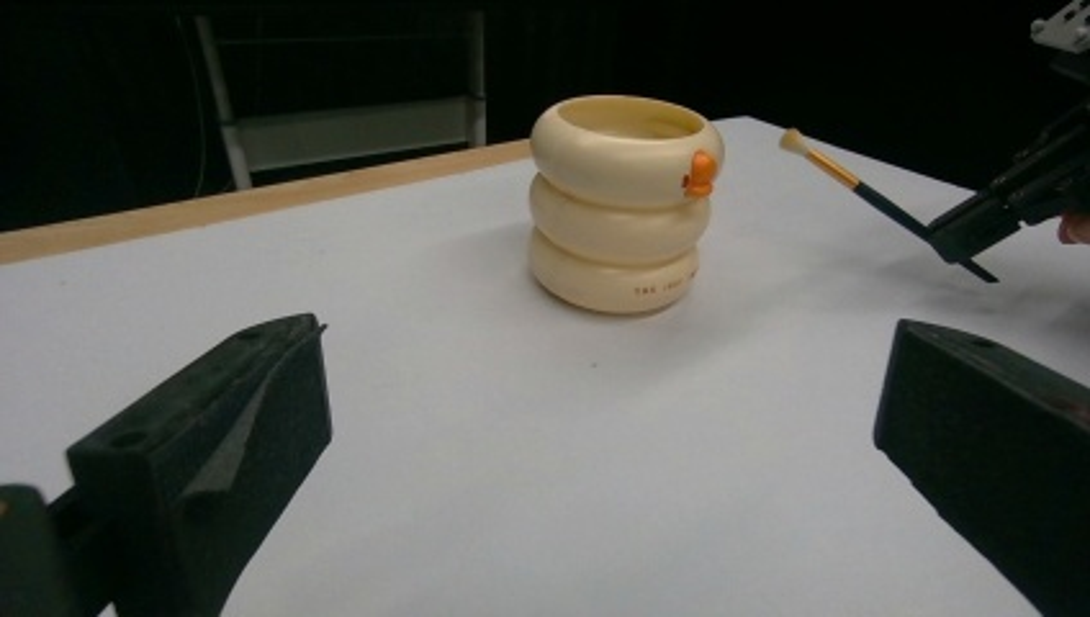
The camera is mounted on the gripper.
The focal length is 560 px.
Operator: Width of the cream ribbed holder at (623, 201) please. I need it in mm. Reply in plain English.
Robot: 96 mm wide.
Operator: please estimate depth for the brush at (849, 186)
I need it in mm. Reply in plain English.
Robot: 339 mm or so.
